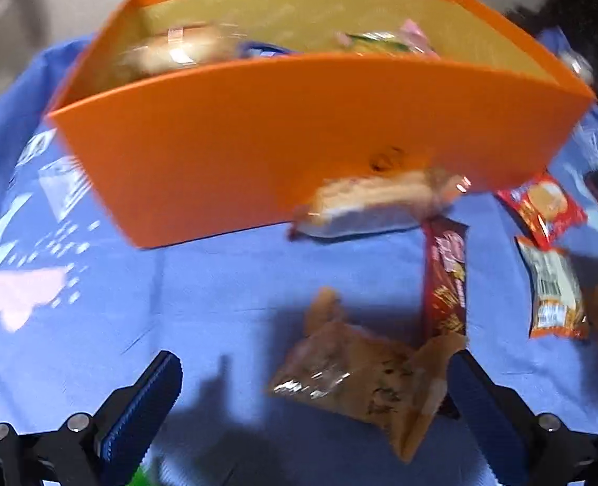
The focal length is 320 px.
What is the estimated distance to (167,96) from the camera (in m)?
0.110

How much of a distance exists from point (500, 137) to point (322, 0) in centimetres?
22.3

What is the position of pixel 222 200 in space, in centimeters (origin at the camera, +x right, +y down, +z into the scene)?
(-4.2, -2.3, 17.5)

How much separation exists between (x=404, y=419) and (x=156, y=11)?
1.193 ft

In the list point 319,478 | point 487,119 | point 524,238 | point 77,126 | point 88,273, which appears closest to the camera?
point 77,126

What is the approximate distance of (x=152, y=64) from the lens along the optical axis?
0.636ft

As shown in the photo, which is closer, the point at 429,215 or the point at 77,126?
the point at 77,126

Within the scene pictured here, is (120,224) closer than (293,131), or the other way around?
(293,131)

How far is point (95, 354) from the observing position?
16.2 cm

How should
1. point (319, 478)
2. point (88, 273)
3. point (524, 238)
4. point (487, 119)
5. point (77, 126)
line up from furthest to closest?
point (524, 238)
point (88, 273)
point (487, 119)
point (319, 478)
point (77, 126)

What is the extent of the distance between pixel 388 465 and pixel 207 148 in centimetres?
18.3

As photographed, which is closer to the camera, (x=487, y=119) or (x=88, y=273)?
(x=487, y=119)

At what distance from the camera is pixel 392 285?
0.190 metres

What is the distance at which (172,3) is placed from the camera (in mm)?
225

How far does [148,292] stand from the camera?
18.3cm

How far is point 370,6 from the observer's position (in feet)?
0.886

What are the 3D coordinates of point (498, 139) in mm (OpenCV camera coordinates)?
(128, -69, 173)

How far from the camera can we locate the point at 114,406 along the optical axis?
0.227 feet

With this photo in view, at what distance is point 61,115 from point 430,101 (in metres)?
0.166

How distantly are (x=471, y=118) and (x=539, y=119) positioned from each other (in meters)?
0.063

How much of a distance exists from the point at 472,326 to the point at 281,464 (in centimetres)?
14.0

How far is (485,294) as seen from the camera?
0.189 metres

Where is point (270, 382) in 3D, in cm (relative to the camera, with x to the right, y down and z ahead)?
(-1.5, 7.3, 16.0)
